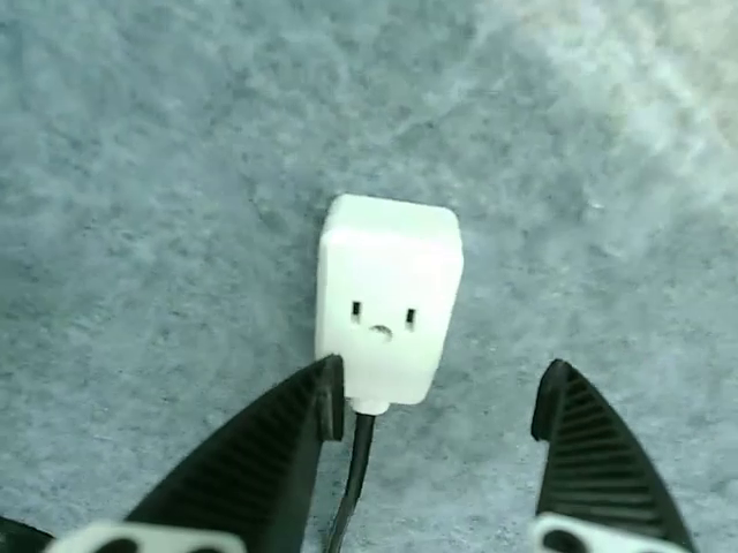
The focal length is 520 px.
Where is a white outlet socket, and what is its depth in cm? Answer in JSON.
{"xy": [390, 301], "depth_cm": 11.6}
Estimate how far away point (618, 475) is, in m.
0.086
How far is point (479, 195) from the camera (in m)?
0.120
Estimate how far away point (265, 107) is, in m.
0.110
